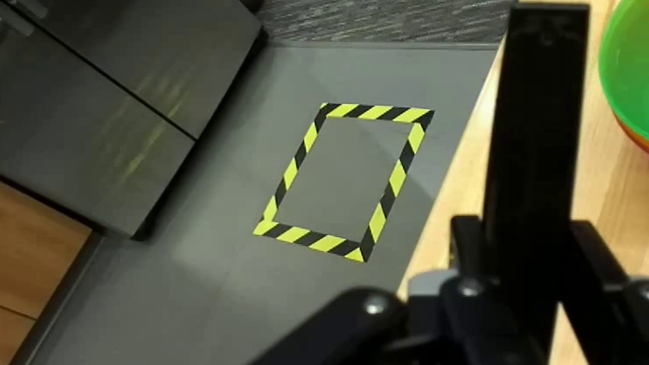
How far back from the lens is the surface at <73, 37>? 2.14m.
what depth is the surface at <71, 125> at 2.22m.
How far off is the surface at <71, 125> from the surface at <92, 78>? 0.17m.
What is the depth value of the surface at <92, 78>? 2.22m.
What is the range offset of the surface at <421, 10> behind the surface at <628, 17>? 1.94m.
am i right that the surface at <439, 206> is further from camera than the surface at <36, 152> No.
